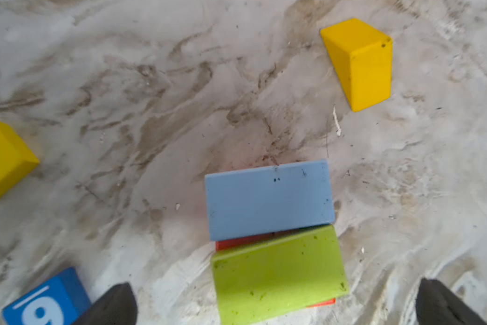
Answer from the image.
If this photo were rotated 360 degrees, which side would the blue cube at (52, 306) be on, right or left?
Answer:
left
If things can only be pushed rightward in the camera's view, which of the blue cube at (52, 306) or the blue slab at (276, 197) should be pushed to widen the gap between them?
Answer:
the blue slab
